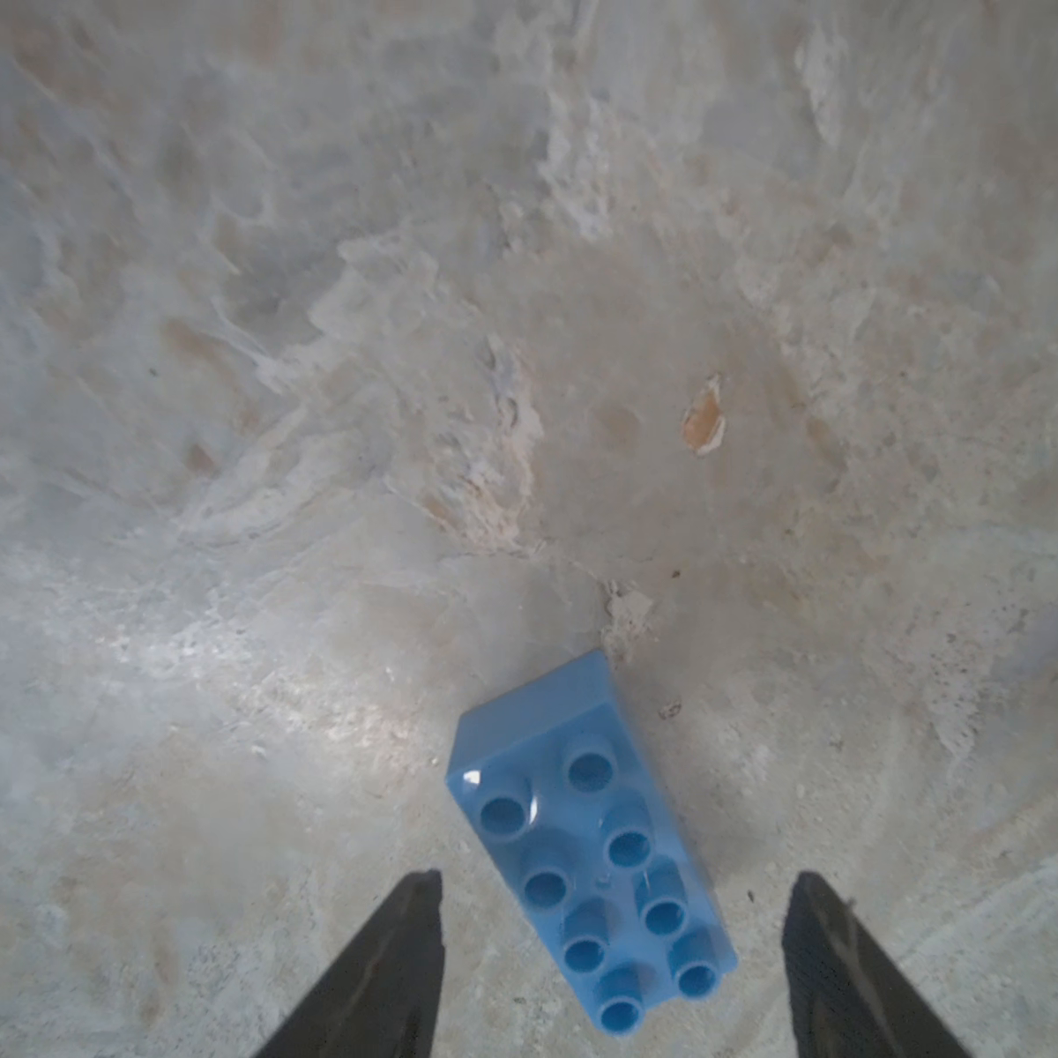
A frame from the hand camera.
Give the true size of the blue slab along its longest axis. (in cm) approx. 6.4 cm
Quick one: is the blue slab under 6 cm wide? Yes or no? yes
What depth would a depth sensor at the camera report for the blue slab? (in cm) approx. 10.3 cm
